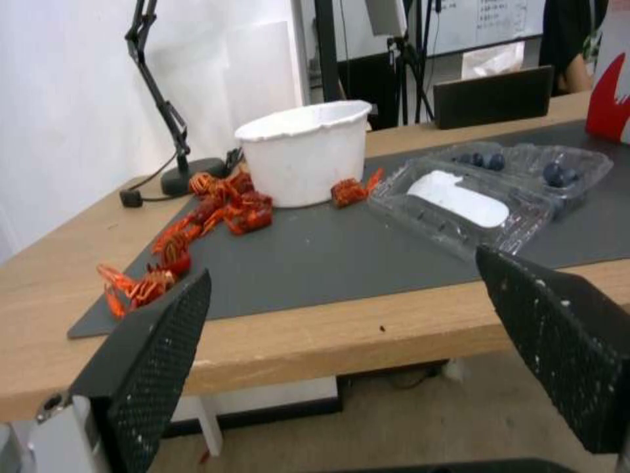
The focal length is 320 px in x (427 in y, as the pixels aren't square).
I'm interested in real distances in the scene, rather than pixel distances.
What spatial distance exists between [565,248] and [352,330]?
0.216m

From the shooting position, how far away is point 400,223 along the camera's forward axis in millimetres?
400

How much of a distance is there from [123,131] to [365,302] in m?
0.836

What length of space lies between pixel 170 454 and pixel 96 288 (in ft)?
3.121

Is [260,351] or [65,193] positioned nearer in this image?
[260,351]

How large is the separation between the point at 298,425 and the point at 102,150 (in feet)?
2.990

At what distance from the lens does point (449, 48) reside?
2.482m

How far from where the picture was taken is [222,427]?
3.919ft

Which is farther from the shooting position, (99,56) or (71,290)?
(99,56)

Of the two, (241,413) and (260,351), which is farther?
(241,413)

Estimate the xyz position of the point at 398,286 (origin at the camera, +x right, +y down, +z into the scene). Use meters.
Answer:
(0.079, 0.032, 0.299)

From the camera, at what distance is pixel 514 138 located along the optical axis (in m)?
0.599

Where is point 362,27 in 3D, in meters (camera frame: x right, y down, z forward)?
(0.382, -1.241, 2.492)

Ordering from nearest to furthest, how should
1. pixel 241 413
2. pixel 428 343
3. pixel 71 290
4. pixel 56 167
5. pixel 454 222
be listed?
pixel 428 343 < pixel 454 222 < pixel 71 290 < pixel 56 167 < pixel 241 413

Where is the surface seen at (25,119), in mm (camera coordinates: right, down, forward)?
(-763, -241, 844)

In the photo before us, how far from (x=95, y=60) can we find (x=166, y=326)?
94.8 centimetres

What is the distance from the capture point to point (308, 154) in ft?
1.484

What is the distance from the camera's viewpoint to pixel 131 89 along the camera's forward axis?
824 millimetres

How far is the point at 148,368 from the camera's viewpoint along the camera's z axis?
78 mm

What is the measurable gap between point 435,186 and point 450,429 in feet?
2.981

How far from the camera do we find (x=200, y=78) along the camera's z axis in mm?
817

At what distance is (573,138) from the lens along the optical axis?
0.541m

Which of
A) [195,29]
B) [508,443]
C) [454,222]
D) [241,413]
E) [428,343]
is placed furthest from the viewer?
[241,413]
